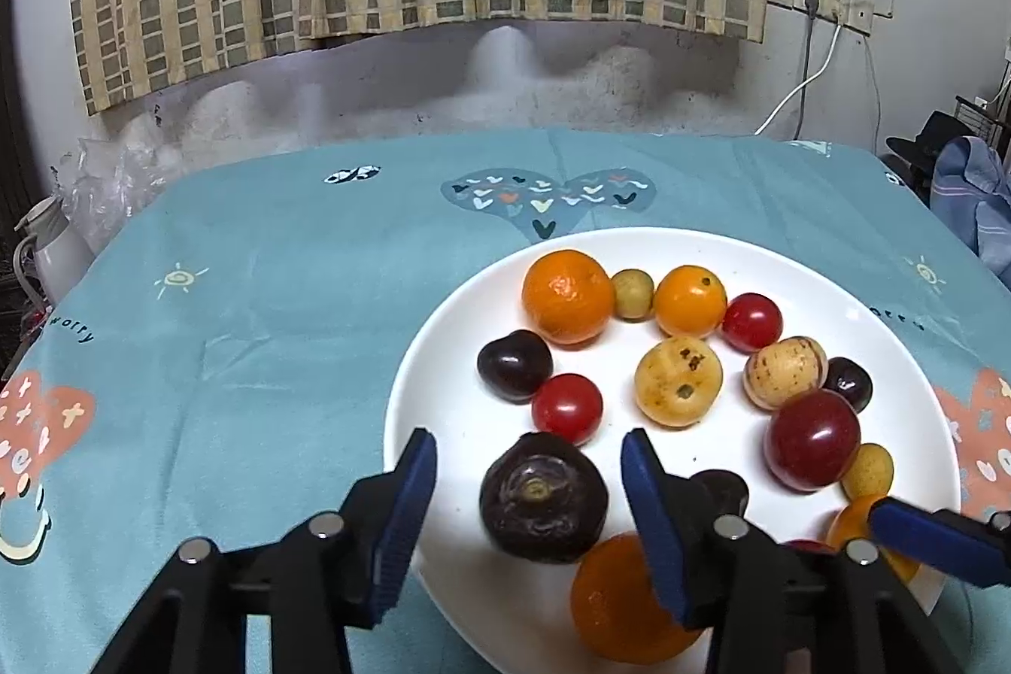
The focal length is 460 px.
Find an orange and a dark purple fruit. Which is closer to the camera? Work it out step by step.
Orange: at (620, 617), depth: about 10.8 cm
Dark purple fruit: at (516, 362), depth: about 19.4 cm
Comparison: 10.8 < 19.4
Answer: orange
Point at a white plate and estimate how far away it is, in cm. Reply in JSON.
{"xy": [508, 604], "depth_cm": 13.0}
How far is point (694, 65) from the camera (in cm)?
82.0
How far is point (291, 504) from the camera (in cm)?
16.5
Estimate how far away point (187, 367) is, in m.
0.22
